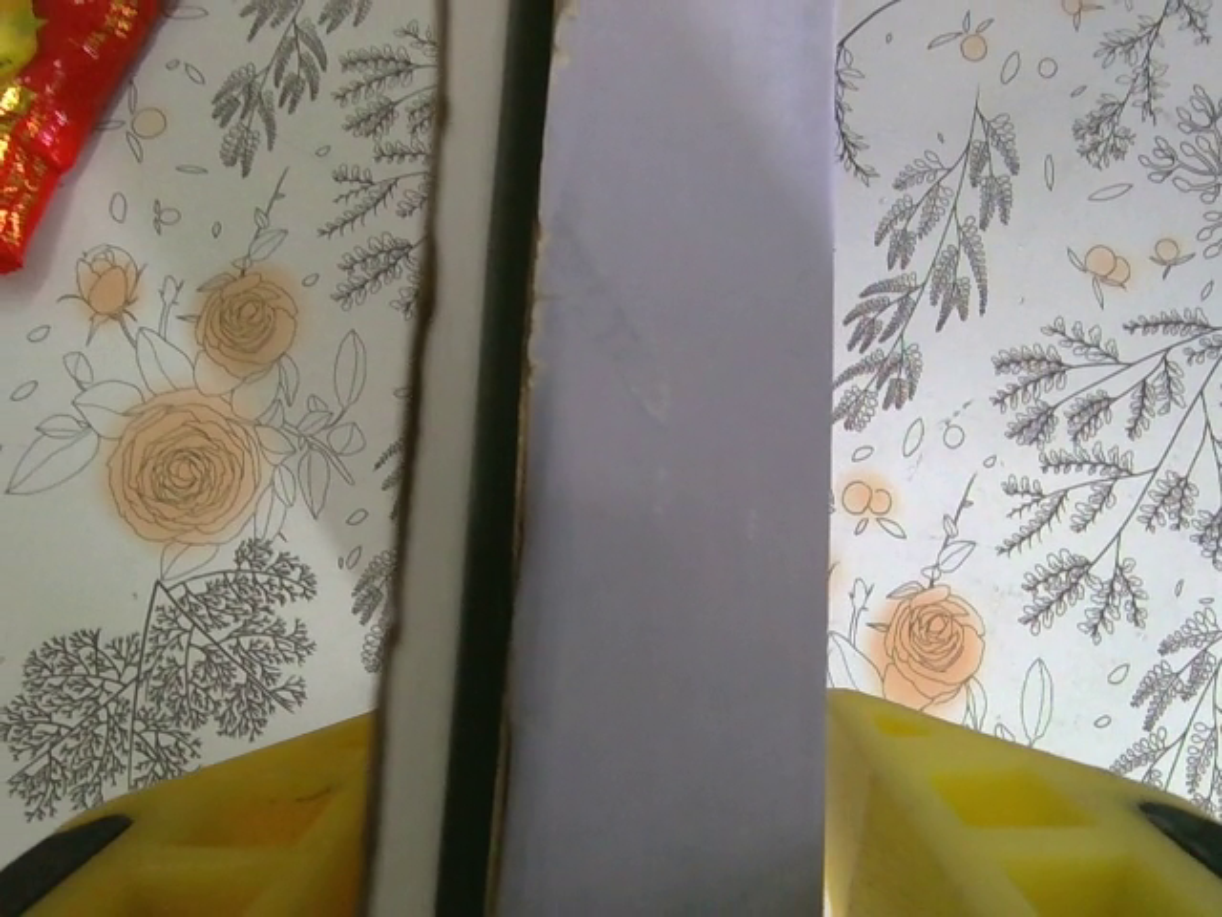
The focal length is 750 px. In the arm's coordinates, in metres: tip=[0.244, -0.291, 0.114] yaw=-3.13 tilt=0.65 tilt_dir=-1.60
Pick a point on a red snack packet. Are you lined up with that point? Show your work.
Red snack packet: at (90, 39)
Where the gripper would land, going straight down: (631, 732)
Error right in the image ≈ -0.138 m
Error up in the image ≈ 0.165 m
Image right, in the arm's axes = (cos(yaw), sin(yaw)) = (cos(-3.13), sin(-3.13)) = (-1.000, -0.012)
Image up, in the arm's axes = (-sin(yaw), cos(yaw)) = (0.012, -1.000)
Move = error right * image right + error up * image up = -0.138 * (-1.000, -0.012) + 0.165 * (0.012, -1.000) = (0.140, -0.163) m
Target = tip + move = (0.244, -0.291) + (0.140, -0.163) = (0.384, -0.454) m
Distance to move = sqrt(0.140^2 + (-0.163)^2) = 0.215 m
Lined up (within 0.02 m)? 0.215 >= 0.02, so no
